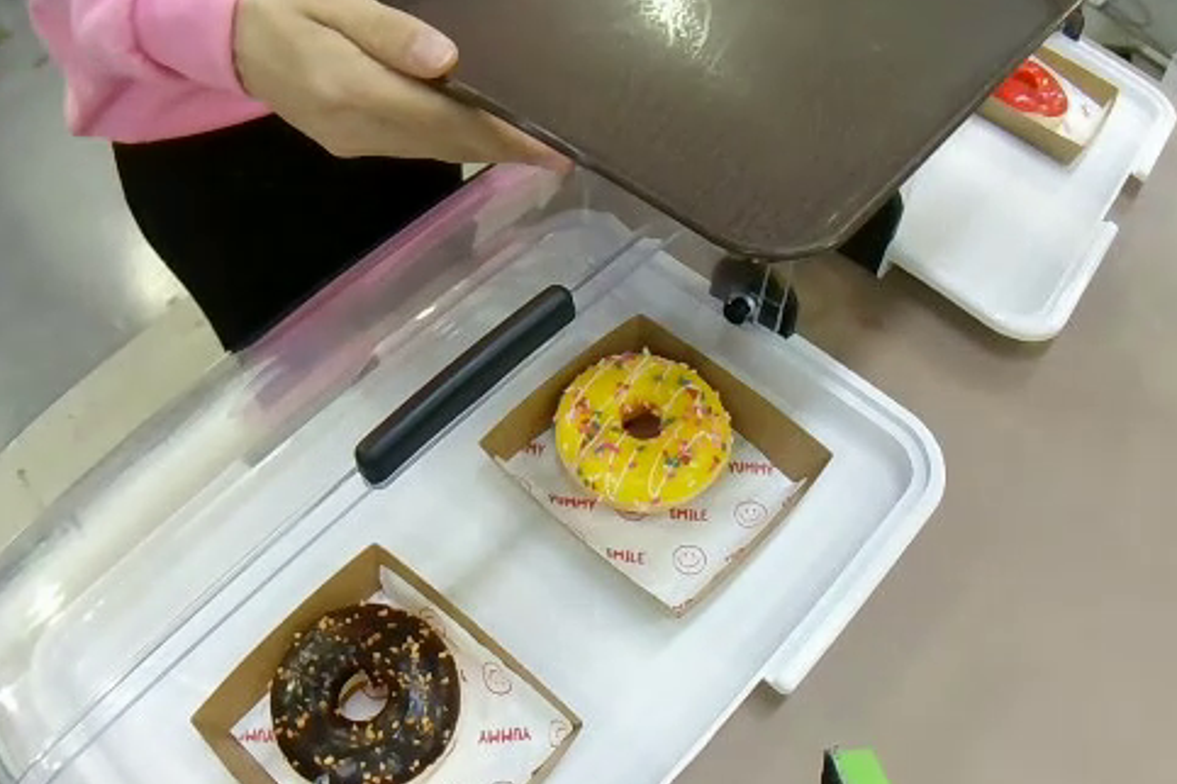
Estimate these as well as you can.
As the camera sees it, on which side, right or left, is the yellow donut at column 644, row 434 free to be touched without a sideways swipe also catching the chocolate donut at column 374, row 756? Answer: right
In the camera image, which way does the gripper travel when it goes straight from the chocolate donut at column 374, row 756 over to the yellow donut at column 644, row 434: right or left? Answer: right
